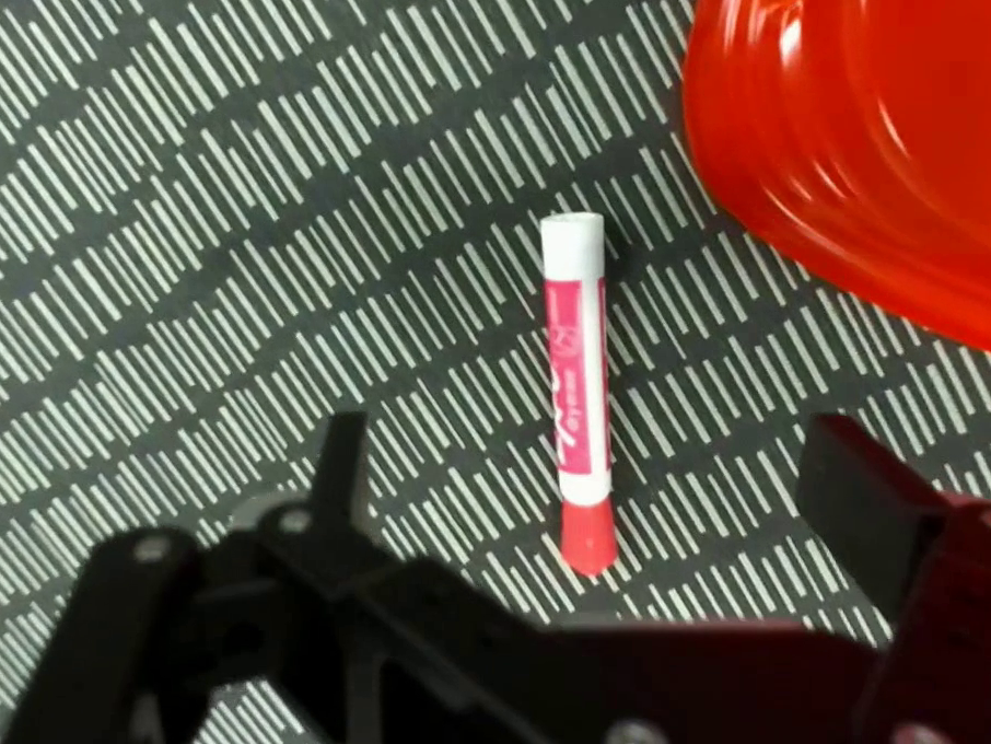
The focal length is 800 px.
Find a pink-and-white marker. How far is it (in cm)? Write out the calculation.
Pixel: (572, 231)
Edges: (553, 395), (606, 393)
Span in the image = sqrt((606 - 553)**2 + (395 - 393)**2) = 53 px
True span ~ 1.6 cm
Distance = focal length * true span / span in the image = 800 * 1.6 / 53 = 24.2 cm
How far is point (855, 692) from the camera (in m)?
0.085
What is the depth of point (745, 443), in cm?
26.4
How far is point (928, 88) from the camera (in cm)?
20.9
